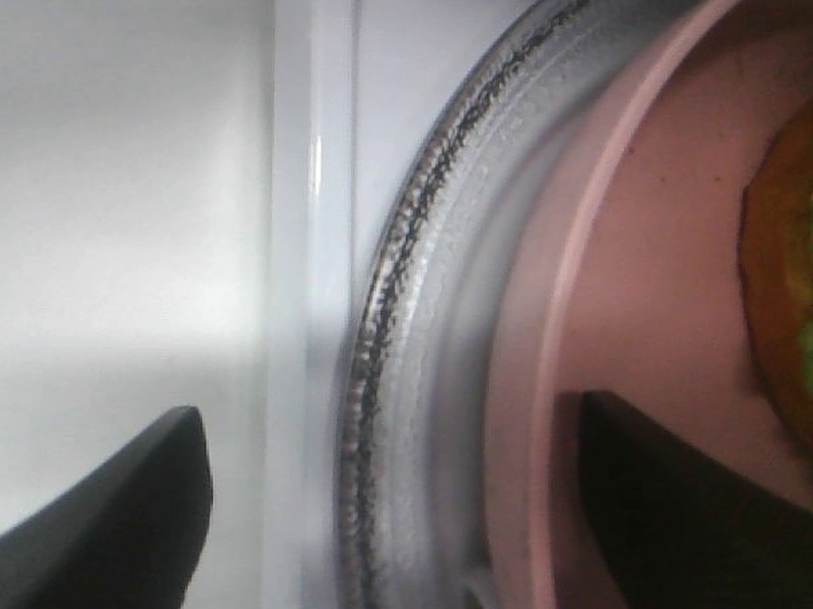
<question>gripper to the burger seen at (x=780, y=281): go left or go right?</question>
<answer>Should be right.</answer>
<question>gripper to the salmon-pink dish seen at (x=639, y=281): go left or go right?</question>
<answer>Should be right.</answer>
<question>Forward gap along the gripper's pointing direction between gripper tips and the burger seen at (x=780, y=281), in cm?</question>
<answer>1.9 centimetres from the fingertips.</answer>
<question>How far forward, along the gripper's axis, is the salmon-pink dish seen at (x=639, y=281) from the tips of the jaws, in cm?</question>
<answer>That'd be 2.5 centimetres.</answer>
